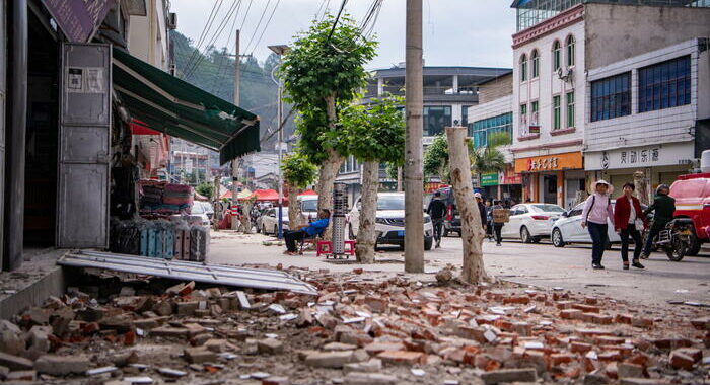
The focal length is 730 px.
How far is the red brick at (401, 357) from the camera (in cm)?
504.7
